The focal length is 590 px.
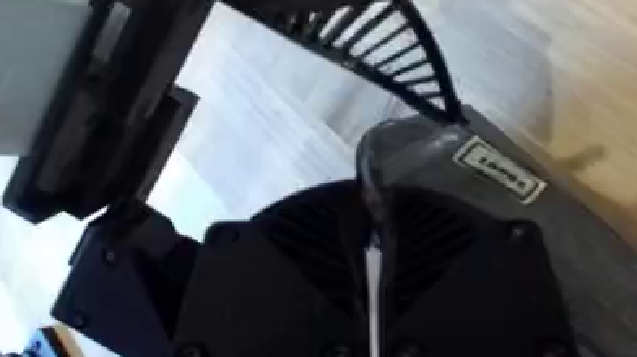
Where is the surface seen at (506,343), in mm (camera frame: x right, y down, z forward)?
(36, 32, 113)

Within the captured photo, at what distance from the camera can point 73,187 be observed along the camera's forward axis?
206mm

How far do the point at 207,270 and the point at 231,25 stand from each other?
1.006ft

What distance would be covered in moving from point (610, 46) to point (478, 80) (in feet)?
0.221

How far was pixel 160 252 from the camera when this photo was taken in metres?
0.236

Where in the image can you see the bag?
(621, 304)

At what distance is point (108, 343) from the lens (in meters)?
0.234

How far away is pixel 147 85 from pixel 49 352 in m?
0.384

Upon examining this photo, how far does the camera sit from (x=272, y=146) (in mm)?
390

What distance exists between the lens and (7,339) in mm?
552

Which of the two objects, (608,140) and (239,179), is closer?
(608,140)

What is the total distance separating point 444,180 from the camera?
22.8cm

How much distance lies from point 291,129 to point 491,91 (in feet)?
0.434

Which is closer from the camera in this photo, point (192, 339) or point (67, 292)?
point (192, 339)

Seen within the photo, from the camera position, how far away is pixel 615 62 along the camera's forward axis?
273mm

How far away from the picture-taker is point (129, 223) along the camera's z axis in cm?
23.3

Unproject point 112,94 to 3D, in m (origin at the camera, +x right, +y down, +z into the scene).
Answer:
(-0.065, -0.027, 0.194)
